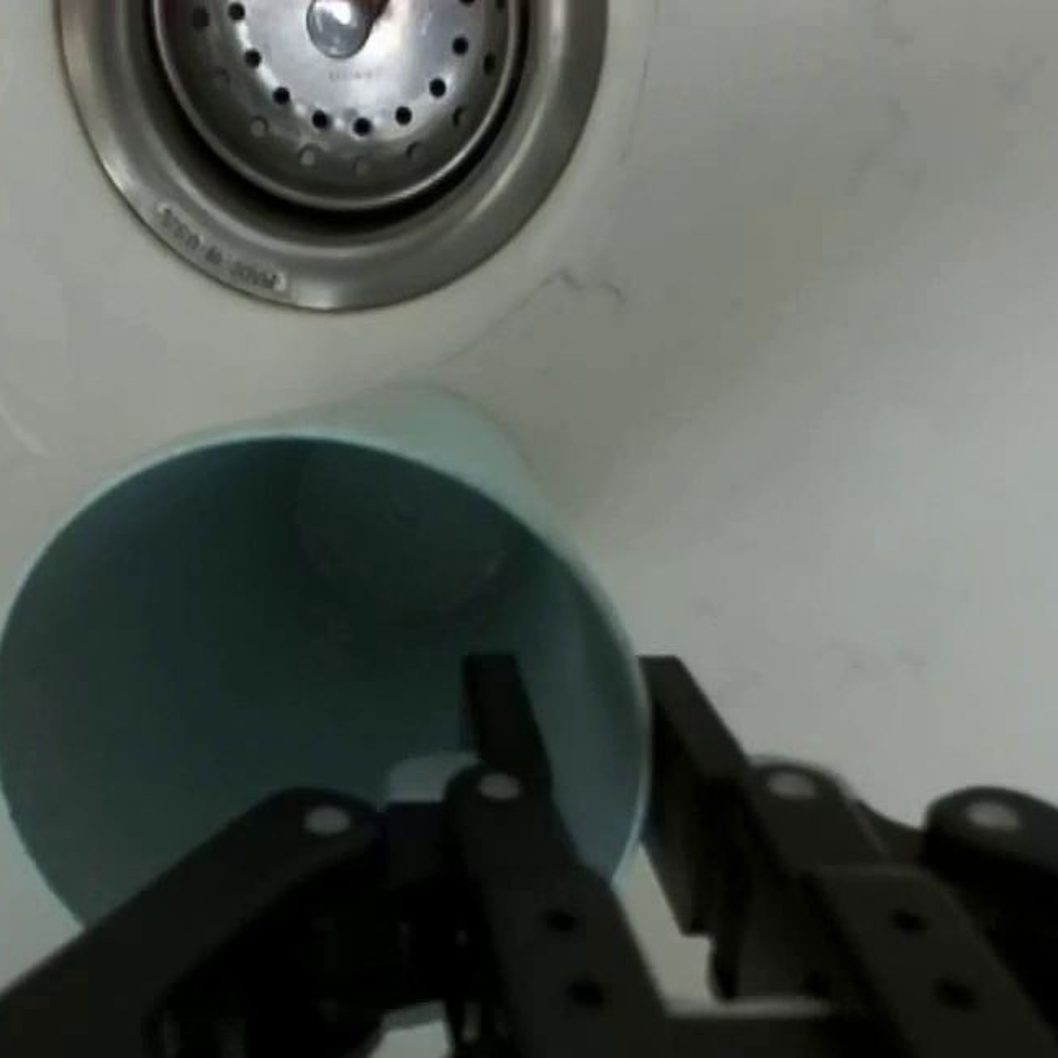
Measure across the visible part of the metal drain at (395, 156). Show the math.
Actual span ≈ 10.7 cm
Edges: (95, 156), (572, 156)
Span in the image = 572 - 95 = 477 px
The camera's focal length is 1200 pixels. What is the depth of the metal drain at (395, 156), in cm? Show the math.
Depth = focal length · actual span / span in the image = 1200 · 10.7 / 477 = 26.9 cm
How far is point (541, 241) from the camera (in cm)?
27.0
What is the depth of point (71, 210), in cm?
28.0
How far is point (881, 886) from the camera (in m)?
0.10
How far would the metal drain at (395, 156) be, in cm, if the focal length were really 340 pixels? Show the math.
Depth = focal length · actual span / span in the image = 340 · 10.7 / 477 = 7.6 cm
